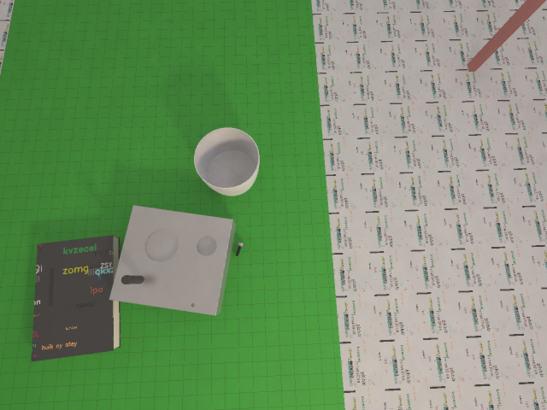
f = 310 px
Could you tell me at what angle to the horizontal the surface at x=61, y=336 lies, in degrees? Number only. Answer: 0
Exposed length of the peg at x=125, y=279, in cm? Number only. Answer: 5
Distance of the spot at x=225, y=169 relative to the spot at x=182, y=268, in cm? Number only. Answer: 18
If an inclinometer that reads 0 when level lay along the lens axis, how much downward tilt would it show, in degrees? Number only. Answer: 77
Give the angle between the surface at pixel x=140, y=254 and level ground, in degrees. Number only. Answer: 1
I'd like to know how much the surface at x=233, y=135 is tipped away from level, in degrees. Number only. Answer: 86
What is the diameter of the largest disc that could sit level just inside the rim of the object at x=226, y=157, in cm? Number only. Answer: 10
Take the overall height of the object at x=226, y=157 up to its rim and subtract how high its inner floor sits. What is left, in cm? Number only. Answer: 7
